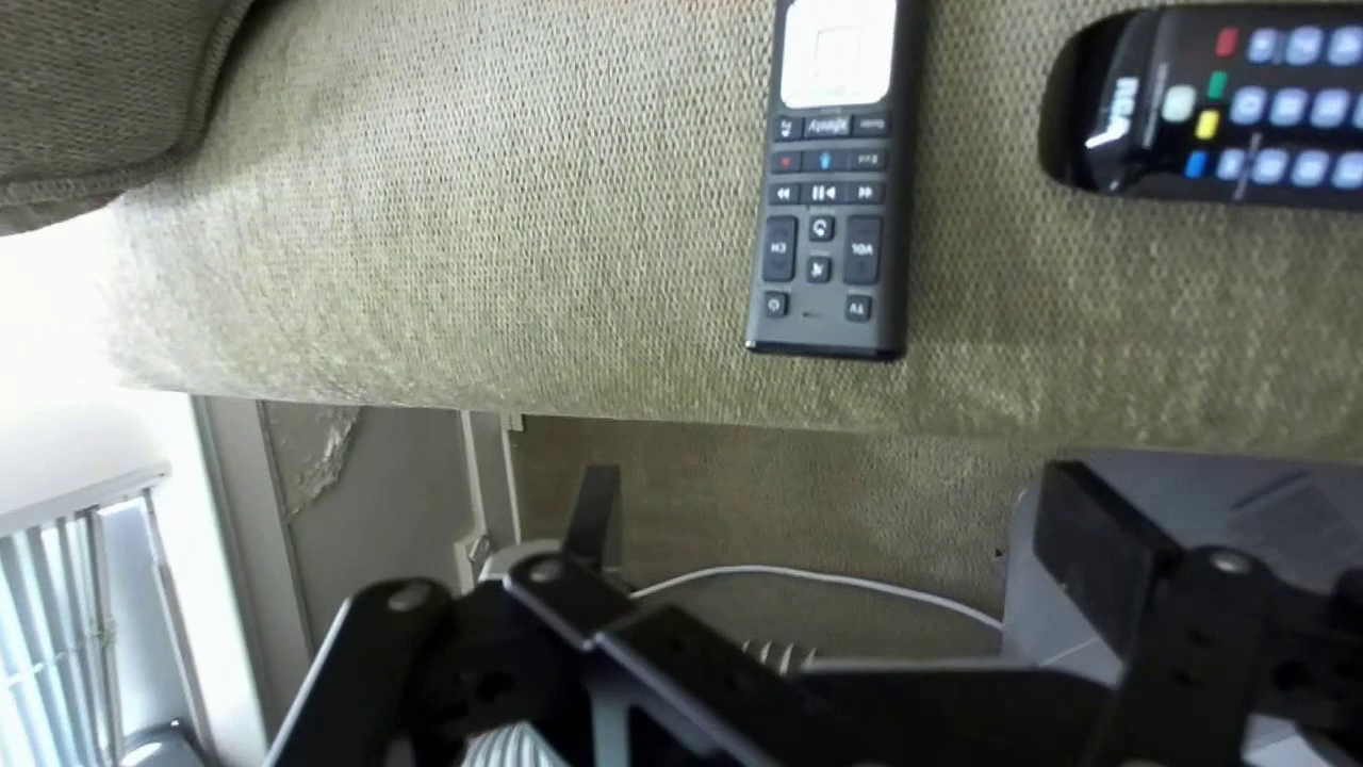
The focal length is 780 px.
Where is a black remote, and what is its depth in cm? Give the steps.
Pixel: (831, 270)
Endpoints: (766, 171), (909, 180)
Span in pixels = √((909 − 766)² + (180 − 171)²) = 143 px
Physical span ≈ 4.4 cm
Distance = focal length × physical span ÷ span in pixels = 780 × 4.4 ÷ 143 = 24.0 cm
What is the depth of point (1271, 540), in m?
0.476
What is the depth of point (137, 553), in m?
0.809
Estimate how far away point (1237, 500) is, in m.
0.534
